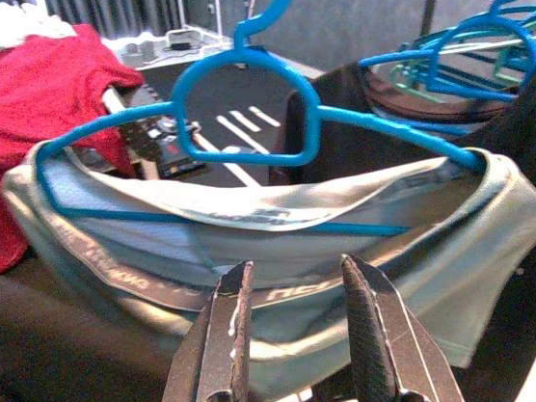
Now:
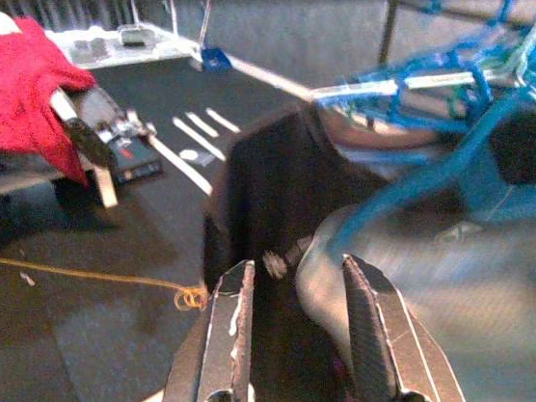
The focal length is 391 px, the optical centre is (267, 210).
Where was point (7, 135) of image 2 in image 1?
[64, 130]
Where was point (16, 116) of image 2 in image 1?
[72, 112]
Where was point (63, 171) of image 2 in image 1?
[113, 164]
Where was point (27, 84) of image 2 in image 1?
[82, 83]
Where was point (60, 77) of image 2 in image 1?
[111, 75]
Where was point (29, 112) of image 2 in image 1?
[83, 108]
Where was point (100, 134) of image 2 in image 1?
[148, 130]
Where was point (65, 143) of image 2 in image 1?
[115, 137]
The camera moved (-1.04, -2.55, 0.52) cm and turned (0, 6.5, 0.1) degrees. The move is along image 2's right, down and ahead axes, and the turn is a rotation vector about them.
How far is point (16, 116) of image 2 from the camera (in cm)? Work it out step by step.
In image 1: (72, 112)
Lens distortion: small
With the camera's turn undone = (72, 112) rotated by (0, -6.5, -0.1) degrees = (13, 106)
Shift in y = 106 - 116 = -10 px
Pixels from centre = 106 - 210 = -104 px
Depth = (focal length · move down - pixels from centre · move ahead) / shift = (391 · (-2.55) - (-104) · 0.52) / (-10) = (-997.05 - (-54.08)) / (-10) = -942.97 / (-10) = 94.3 cm
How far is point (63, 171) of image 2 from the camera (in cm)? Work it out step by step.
In image 1: (113, 164)
Lens distortion: small
With the camera's turn undone = (113, 164) rotated by (0, -6.5, -0.1) degrees = (59, 162)
Shift in y = 162 - 171 = -9 px, too small to triangulate
Depth ≈ 97.4 cm
